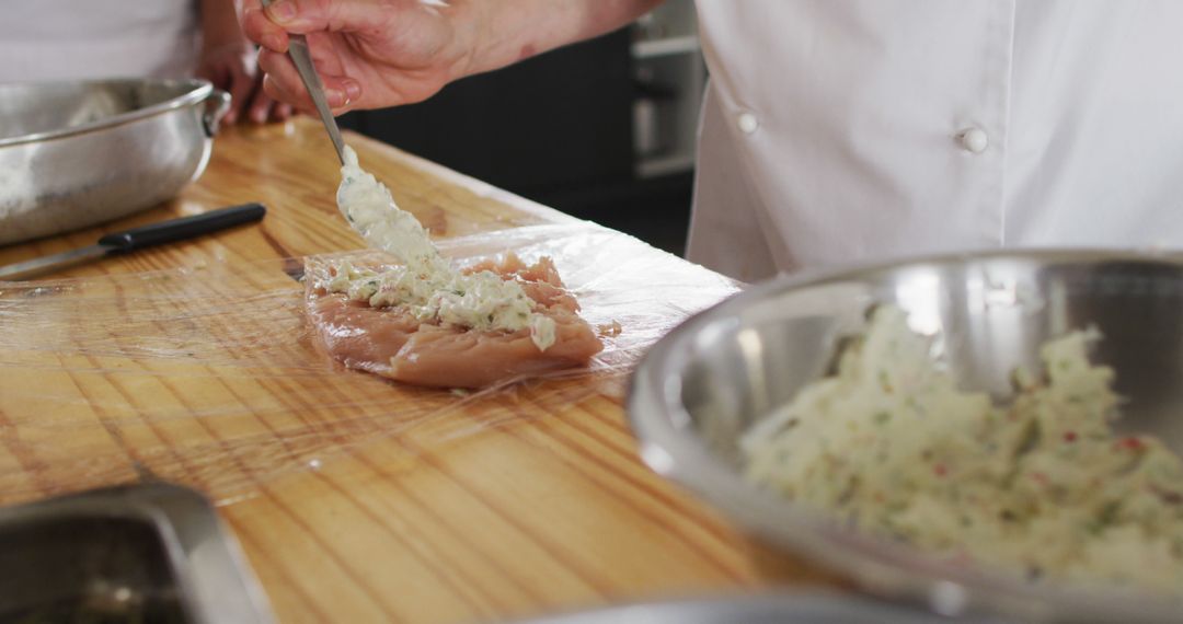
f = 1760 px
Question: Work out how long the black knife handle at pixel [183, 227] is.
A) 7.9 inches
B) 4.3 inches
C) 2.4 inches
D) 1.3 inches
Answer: B) 4.3 inches

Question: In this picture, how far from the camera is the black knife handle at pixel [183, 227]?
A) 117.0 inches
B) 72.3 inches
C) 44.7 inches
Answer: C) 44.7 inches

